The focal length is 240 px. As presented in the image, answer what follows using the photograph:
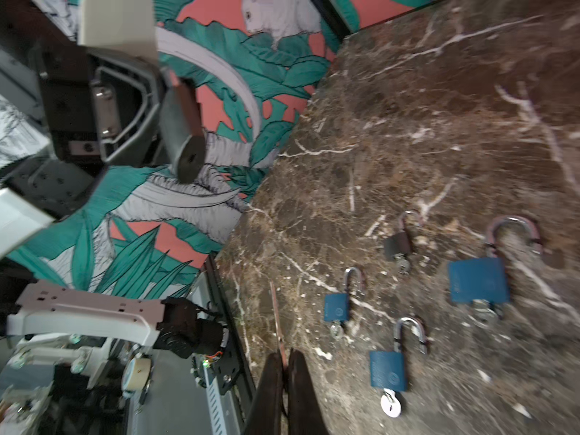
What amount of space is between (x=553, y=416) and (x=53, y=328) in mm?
569

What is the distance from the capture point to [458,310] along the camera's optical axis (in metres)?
0.25

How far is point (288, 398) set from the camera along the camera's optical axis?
0.218 ft

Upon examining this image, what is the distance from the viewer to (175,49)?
0.57 m

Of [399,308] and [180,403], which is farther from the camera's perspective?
[180,403]

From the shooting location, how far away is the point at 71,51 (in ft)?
0.48

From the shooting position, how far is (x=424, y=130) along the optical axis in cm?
37.2

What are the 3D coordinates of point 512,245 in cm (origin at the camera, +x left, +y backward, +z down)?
(-21.4, -24.2, 2.6)

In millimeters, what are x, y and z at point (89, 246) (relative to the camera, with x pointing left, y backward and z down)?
(532, -625, 73)

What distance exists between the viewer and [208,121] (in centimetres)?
65.2

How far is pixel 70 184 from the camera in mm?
232

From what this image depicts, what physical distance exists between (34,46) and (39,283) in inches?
14.41

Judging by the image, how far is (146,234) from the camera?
68.0 centimetres

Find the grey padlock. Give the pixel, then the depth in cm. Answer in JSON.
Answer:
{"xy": [397, 247], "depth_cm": 31.3}

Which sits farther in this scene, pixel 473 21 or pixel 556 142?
pixel 473 21

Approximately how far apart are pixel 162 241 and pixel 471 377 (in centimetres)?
73.0

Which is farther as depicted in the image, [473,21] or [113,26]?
[473,21]

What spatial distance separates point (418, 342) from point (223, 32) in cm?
71.3
